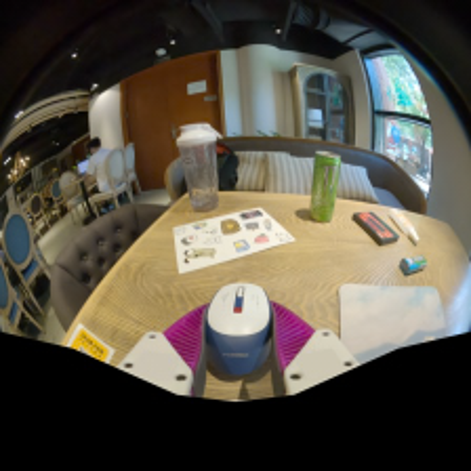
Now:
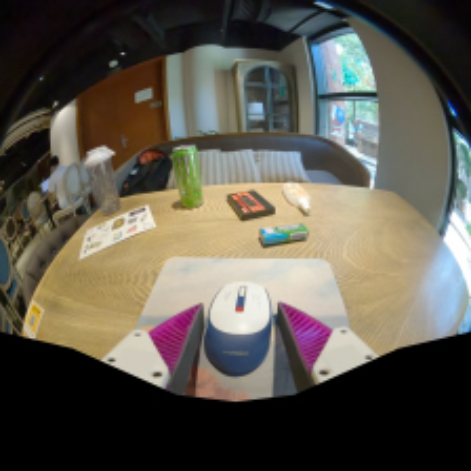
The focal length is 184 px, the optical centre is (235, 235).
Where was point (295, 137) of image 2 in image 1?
[360, 152]
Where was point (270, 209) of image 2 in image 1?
[395, 236]
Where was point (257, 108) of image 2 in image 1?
[316, 115]
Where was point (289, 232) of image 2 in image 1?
[419, 263]
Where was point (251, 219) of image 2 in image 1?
[385, 245]
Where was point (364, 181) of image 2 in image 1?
[421, 207]
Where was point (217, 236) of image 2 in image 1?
[369, 261]
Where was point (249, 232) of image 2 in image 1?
[390, 259]
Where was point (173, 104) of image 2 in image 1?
[229, 99]
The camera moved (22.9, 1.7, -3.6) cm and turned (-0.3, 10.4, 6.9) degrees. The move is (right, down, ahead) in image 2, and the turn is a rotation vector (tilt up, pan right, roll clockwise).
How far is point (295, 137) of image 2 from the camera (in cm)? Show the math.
Match in image 1: (360, 152)
Lens distortion: too large to triangulate
Depth ≈ 127.2 cm
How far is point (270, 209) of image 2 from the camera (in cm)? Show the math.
Match in image 1: (395, 236)
Lens distortion: too large to triangulate
Depth ≈ 38.8 cm
